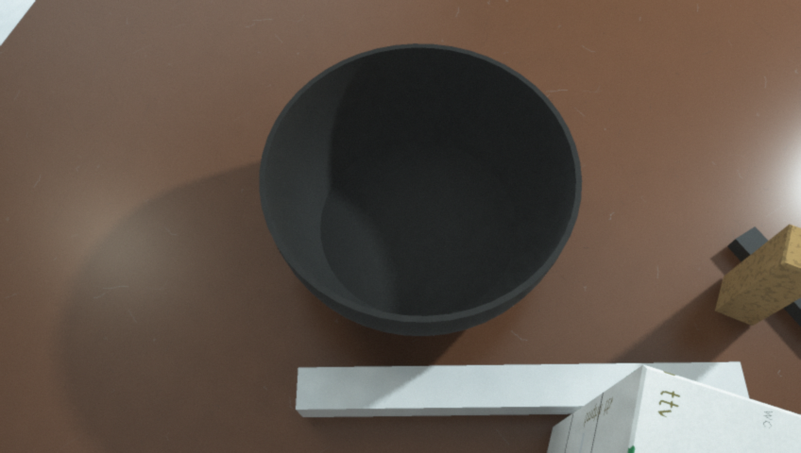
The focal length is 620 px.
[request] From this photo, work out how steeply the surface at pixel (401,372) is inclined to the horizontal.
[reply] 0 deg
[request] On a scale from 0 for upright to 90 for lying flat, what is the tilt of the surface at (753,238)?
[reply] 90 deg
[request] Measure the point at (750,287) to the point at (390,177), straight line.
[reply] 15.0 cm
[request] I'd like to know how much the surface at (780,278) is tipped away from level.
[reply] 90 deg
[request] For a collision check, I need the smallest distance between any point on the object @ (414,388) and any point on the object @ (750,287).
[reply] 2.4 cm
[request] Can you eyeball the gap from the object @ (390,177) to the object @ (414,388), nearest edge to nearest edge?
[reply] 1.1 cm
